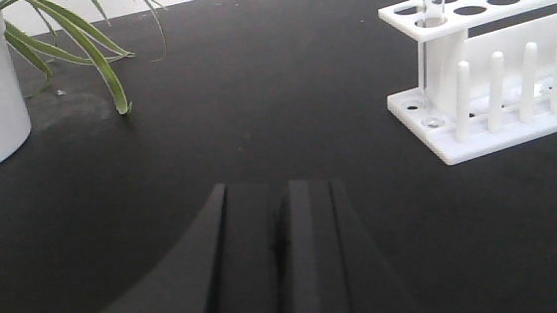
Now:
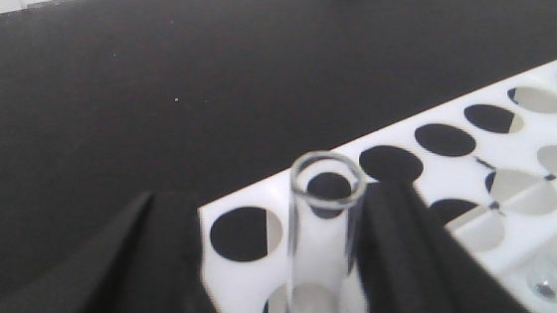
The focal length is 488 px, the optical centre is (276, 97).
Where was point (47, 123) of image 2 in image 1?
[290, 34]
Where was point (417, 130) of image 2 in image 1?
out of view
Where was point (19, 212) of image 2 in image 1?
[287, 64]
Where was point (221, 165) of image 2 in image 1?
[392, 45]
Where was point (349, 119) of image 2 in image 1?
hidden
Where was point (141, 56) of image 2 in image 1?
[337, 4]
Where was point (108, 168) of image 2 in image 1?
[328, 49]
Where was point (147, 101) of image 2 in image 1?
[344, 23]
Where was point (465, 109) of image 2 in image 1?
out of view
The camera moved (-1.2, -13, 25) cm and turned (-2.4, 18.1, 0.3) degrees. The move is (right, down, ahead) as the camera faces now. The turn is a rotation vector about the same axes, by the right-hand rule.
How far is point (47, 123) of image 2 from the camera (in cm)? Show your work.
Same point in image 1: (290, 34)
Lens distortion: small
Corrected for the turn = (290, 34) rotated by (2.4, -18.1, -0.3) degrees = (131, 10)
Disparity in y = 10 − 123 = -113 px
Pixels from centre = 10 − 97 = -87 px
Depth = (focal length × move down − pixels from centre × move ahead) / disparity = (488 × (-13) − (-87) × 25) / (-113) = (-6344 − (-2175)) / (-113) = -4169 / (-113) = 36.9 cm
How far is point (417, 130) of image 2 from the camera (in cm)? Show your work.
Same point in image 1: out of view, so can't triangulate
Depth ≈ 20.2 cm
